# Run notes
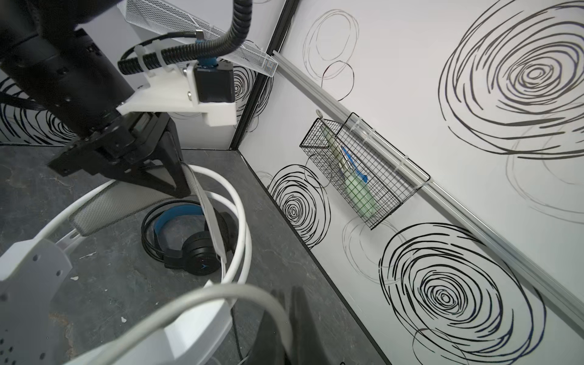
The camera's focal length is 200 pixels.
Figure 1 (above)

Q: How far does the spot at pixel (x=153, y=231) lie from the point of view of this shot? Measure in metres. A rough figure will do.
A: 0.47 m or so.
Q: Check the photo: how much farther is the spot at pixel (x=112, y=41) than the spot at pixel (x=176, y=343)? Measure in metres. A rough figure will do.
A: The spot at pixel (x=112, y=41) sits 0.41 m further back.
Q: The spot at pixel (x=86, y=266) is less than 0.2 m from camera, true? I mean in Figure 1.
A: Nope
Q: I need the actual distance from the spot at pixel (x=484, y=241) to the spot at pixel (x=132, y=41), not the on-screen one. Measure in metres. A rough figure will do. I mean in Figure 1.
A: Somewhere around 0.96 m.
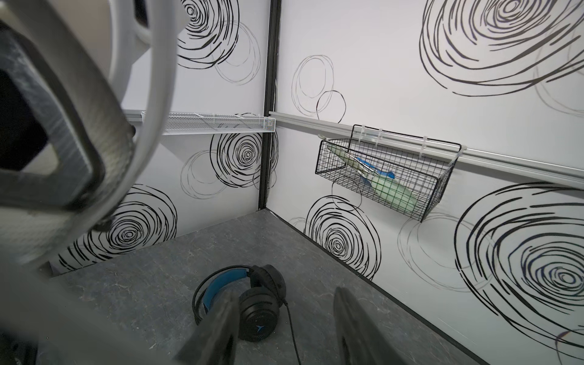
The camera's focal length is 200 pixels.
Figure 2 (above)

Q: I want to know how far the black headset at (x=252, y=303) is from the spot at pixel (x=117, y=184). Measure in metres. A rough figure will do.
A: Around 0.42 m.
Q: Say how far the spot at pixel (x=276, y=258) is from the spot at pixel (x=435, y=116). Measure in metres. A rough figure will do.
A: That's roughly 0.59 m.
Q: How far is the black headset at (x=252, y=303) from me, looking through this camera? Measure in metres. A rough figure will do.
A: The depth is 0.42 m.
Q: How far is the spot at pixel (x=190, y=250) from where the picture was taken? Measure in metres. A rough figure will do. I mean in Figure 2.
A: 0.68 m or so.
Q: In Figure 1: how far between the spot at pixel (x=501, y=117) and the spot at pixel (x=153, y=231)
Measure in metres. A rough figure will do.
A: Best guess: 0.79 m.
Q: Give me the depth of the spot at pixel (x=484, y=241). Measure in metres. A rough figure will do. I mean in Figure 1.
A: Approximately 0.43 m.
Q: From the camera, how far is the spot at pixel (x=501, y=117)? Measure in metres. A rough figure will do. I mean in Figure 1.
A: Roughly 0.42 m.
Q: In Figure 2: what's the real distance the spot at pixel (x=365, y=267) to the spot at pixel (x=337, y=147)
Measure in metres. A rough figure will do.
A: Somewhere around 0.43 m.
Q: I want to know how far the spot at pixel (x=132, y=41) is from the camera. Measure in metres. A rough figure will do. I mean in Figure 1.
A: Roughly 0.55 m from the viewpoint.
